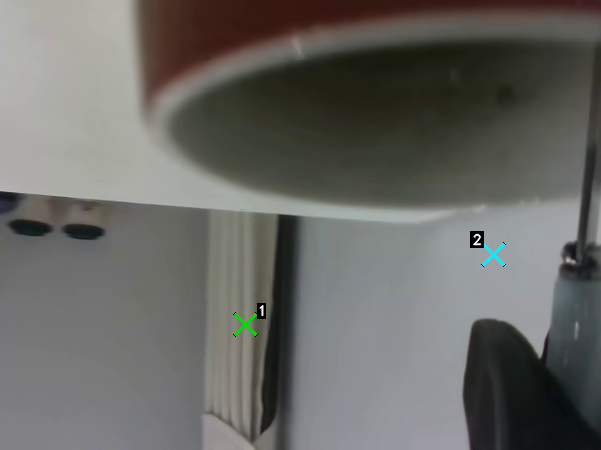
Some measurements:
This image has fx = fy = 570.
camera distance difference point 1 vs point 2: 0.64 m
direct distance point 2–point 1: 0.74 m
